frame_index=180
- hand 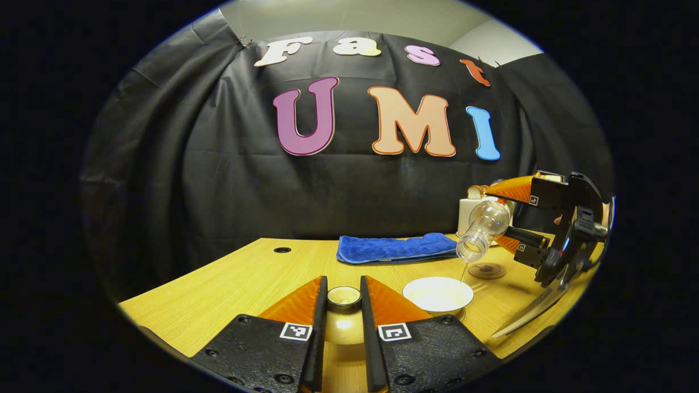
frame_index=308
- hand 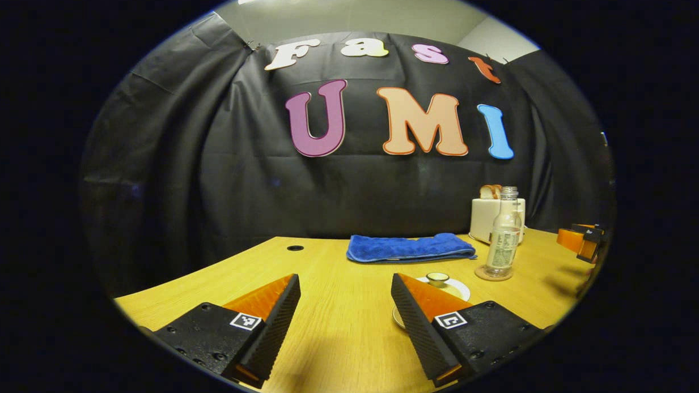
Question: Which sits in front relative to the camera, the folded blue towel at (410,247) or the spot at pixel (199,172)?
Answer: Comparing the folded blue towel at (410,247) and the spot at pixel (199,172), the smaller distance from the camera belongs to the folded blue towel at (410,247).

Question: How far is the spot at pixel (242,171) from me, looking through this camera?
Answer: The distance between the lens and the spot at pixel (242,171) is 610 mm.

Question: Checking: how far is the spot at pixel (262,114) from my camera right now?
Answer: From the viewpoint of this photo, the spot at pixel (262,114) is 611 mm away.

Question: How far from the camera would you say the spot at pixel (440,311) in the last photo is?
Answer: The depth of the spot at pixel (440,311) in the last photo is 77 mm.

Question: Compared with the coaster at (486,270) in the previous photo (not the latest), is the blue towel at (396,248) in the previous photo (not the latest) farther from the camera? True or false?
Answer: true

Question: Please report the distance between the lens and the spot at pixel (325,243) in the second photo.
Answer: The depth at the spot at pixel (325,243) in the second photo is 579 mm.

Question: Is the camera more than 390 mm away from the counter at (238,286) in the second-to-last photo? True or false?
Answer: false

